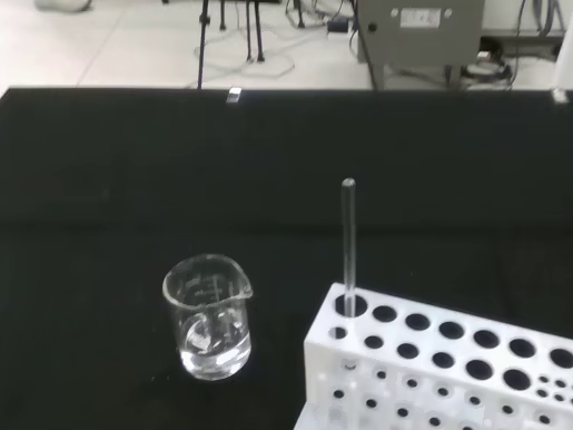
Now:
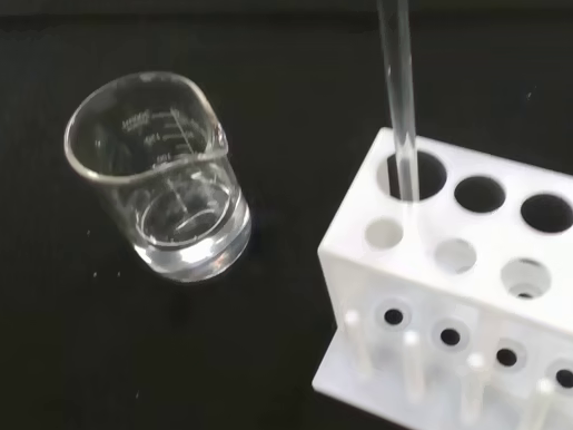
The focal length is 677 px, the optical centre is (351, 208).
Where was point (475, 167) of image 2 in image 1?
[382, 301]
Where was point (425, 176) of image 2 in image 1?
[357, 306]
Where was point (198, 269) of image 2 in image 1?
[221, 370]
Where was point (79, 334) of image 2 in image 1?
[146, 412]
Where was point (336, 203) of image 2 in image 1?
[301, 334]
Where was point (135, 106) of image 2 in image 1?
[195, 272]
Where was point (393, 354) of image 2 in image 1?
[339, 412]
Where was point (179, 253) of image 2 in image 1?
[213, 358]
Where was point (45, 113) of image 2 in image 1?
[109, 283]
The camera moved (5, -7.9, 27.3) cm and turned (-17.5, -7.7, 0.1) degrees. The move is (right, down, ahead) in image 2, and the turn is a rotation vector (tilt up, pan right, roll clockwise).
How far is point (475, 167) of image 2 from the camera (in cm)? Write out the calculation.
In image 1: (382, 301)
Lens distortion: small
Corrected for the turn = (382, 301) rotated by (17.5, 7.7, -0.1) degrees = (475, 92)
Disparity in y = 92 − 167 = -75 px
Pixels from centre = 92 − 208 = -116 px
Depth = (focal length × move down − pixels from centre × move ahead) / disparity = (677 × (-7.9) − (-116) × 27.3) / (-75) = (-5348.3 − (-3166.8)) / (-75) = -2181.5 / (-75) = 29.1 cm
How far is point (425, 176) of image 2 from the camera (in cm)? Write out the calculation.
In image 1: (357, 306)
Lens distortion: small
Corrected for the turn = (357, 306) rotated by (17.5, 7.7, -0.1) degrees = (450, 97)
Disparity in y = 97 − 176 = -79 px
Pixels from centre = 97 − 208 = -111 px
Depth = (focal length × move down − pixels from centre × move ahead) / disparity = (677 × (-7.9) − (-111) × 27.3) / (-79) = (-5348.3 − (-3030.3)) / (-79) = -2318 / (-79) = 29.3 cm
